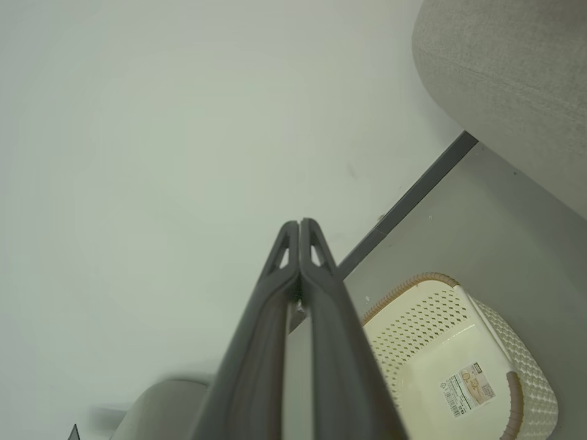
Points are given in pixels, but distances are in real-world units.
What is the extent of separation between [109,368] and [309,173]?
101.2cm

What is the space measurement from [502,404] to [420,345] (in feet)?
0.50

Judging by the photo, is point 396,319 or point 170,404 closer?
point 396,319

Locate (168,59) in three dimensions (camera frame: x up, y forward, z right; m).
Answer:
(0.253, 0.465, -0.196)

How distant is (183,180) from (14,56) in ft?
1.05

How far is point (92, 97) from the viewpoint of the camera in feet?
1.57

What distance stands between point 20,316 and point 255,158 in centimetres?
84.8

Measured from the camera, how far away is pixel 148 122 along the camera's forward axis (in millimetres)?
524

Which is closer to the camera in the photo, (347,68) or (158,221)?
(347,68)

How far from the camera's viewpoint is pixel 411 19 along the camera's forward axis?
1.540 feet

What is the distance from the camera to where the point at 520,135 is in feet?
0.77

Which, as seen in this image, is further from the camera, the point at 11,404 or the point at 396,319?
the point at 11,404

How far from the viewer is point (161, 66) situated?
0.47 m

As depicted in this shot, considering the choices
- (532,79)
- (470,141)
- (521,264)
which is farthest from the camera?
(470,141)

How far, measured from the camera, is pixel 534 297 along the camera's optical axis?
43.7 cm

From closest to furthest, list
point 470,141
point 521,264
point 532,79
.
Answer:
point 532,79, point 521,264, point 470,141

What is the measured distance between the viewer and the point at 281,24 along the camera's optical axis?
0.46 metres

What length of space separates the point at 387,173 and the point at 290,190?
21.1 cm

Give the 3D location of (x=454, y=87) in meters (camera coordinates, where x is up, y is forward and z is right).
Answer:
(0.133, 0.304, 0.163)

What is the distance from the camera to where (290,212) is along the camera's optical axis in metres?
0.69

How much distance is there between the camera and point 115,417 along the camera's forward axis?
115.4 cm

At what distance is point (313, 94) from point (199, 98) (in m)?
0.20

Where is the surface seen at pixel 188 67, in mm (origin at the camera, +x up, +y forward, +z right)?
(246, 479, -168)
